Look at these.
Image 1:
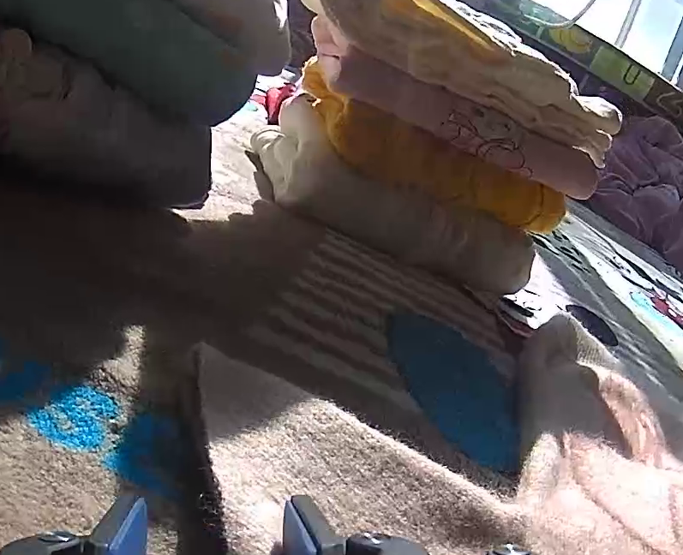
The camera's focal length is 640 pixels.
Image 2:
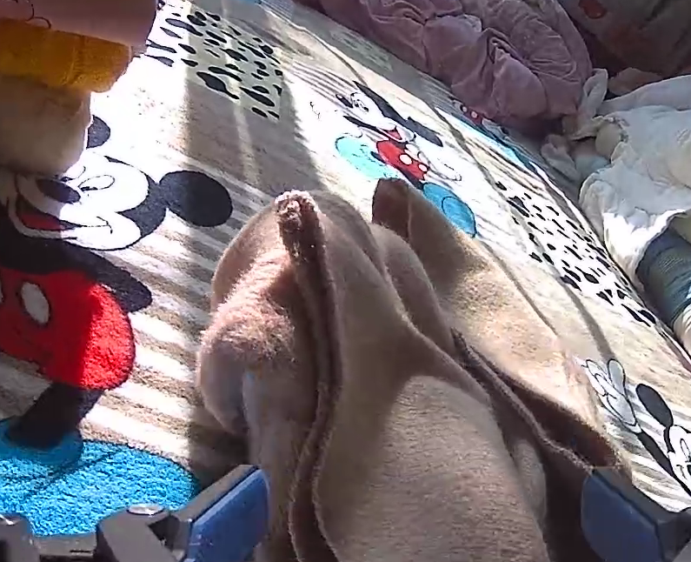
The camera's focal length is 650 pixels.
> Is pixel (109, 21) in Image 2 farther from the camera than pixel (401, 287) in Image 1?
no
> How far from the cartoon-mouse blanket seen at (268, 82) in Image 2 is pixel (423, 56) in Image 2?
approx. 27.6 in
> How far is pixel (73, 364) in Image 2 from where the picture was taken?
approx. 10.8 in
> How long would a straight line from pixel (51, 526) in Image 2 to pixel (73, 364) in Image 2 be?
approx. 3.4 in
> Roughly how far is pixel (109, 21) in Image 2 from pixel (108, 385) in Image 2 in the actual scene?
approx. 7.7 in
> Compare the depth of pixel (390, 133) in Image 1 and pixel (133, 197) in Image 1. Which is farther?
pixel (390, 133) in Image 1
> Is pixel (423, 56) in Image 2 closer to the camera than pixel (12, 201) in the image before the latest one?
no
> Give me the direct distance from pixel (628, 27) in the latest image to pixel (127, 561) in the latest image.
approx. 76.5 in
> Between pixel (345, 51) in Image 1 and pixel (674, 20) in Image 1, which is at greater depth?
pixel (674, 20) in Image 1
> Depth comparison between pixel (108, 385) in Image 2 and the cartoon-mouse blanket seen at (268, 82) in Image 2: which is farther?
the cartoon-mouse blanket seen at (268, 82) in Image 2
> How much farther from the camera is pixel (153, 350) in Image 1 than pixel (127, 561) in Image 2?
6.1 in
